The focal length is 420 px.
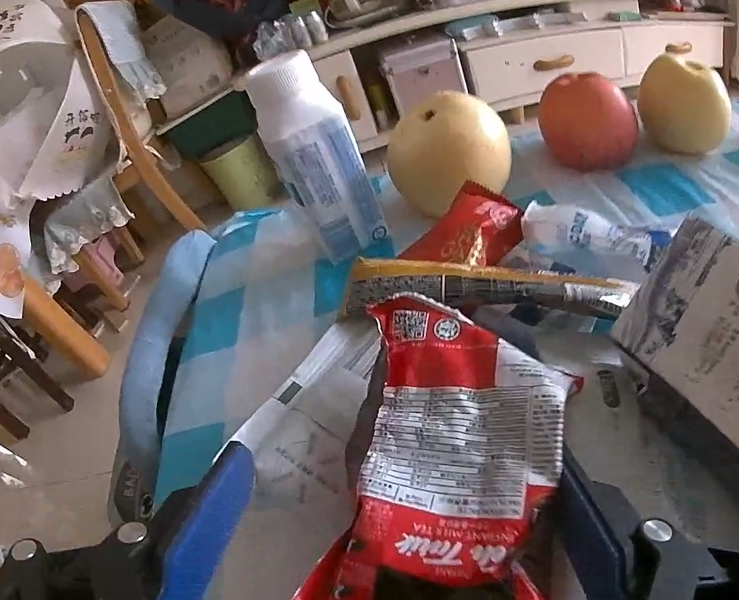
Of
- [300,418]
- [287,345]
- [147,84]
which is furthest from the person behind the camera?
[147,84]

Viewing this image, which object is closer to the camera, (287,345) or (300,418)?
(300,418)

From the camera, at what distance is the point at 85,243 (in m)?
1.071

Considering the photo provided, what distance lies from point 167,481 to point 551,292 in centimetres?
21.8

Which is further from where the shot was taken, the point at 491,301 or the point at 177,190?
the point at 177,190

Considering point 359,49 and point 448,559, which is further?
point 359,49

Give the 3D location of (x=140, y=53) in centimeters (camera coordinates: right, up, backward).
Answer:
(-68.2, 74.2, -96.1)

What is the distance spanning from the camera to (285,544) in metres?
0.158

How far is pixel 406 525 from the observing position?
0.089m

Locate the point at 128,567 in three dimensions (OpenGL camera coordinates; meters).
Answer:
(-0.045, -0.047, -0.056)

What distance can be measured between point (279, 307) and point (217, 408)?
0.252ft

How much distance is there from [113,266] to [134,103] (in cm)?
64.3

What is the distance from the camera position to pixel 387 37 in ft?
3.446

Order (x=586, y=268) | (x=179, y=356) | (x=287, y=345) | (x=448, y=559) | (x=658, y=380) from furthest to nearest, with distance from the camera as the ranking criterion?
1. (x=179, y=356)
2. (x=287, y=345)
3. (x=586, y=268)
4. (x=658, y=380)
5. (x=448, y=559)

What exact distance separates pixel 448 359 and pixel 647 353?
66 mm

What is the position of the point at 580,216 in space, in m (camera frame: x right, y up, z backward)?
(0.095, 0.040, -0.173)

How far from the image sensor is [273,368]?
0.765 feet

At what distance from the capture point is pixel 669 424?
0.353ft

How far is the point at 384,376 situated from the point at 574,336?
0.084 meters

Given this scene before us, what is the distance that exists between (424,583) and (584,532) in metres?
0.038

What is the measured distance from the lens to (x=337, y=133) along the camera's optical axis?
0.735ft

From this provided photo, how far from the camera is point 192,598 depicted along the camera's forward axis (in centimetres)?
6.4

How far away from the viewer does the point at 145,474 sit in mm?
237
